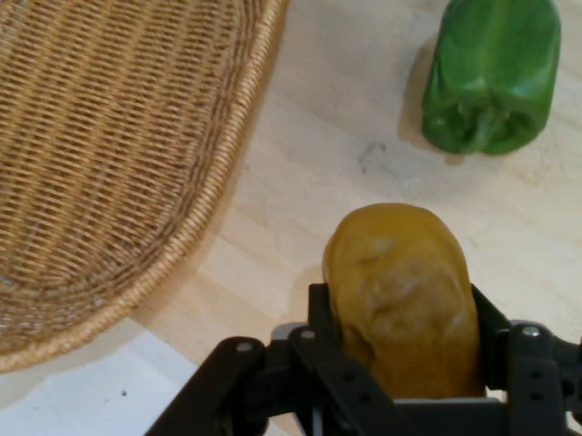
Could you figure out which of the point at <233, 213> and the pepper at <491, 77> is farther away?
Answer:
point at <233, 213>
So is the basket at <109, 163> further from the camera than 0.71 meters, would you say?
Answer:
Nope
